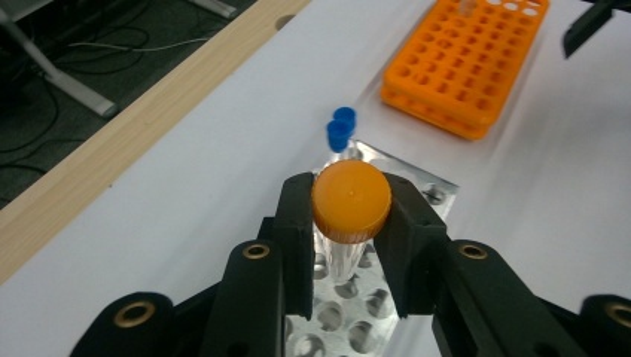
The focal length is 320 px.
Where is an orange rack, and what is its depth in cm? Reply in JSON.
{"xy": [453, 70], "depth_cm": 34.9}
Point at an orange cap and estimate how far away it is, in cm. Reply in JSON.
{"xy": [351, 197], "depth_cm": 9.1}
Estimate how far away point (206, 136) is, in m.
0.373
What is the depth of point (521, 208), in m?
0.319
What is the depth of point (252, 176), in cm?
34.5
